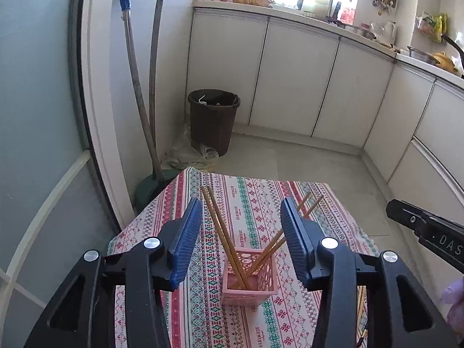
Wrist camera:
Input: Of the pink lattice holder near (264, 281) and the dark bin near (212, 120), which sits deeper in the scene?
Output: dark bin
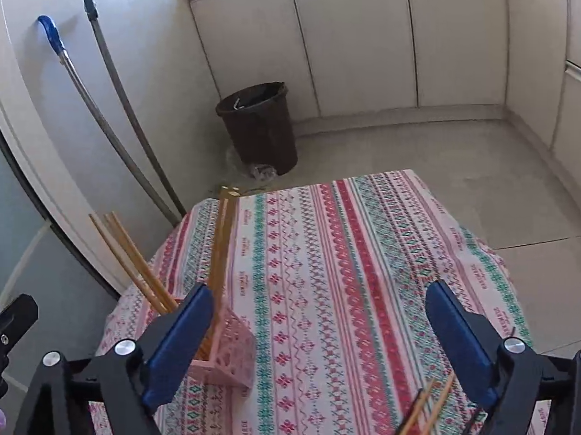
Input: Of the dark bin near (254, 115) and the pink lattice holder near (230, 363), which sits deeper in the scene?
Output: dark bin
